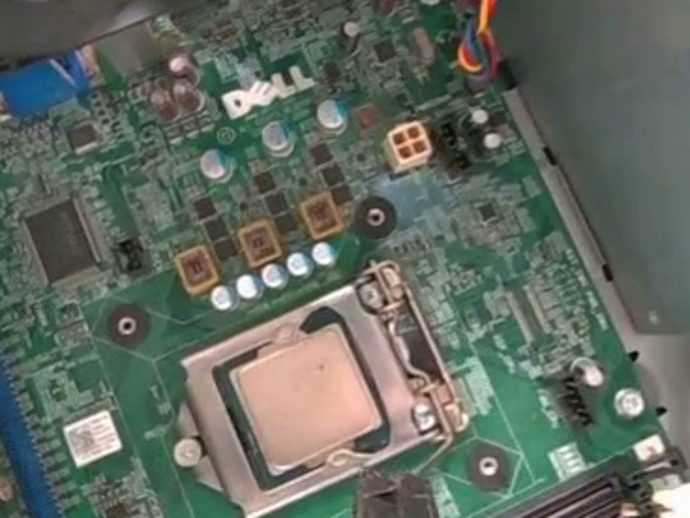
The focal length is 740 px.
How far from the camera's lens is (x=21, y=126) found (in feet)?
0.694

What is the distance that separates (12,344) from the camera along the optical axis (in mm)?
206

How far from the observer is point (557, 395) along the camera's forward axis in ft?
0.680

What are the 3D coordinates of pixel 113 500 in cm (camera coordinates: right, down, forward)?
(-6.2, 6.5, 20.4)

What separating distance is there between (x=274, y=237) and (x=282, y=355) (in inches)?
1.27

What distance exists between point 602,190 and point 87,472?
0.161 metres

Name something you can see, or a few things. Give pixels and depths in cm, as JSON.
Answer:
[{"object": "cpu", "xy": [306, 396], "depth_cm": 20.2}, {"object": "green motherboard", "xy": [480, 284], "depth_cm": 21.4}, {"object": "motherboard socket", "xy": [409, 346], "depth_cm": 20.9}]

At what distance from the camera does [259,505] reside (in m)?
0.202

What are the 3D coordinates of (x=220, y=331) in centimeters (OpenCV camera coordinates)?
(-3.5, 2.0, 20.9)

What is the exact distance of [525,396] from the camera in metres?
0.212

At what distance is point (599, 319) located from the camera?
0.215 m

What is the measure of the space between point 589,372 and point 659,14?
97 mm

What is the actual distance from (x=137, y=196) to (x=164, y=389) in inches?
2.15

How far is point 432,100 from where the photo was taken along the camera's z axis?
0.218 meters

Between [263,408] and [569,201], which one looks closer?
[263,408]

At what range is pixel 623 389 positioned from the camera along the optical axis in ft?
0.699
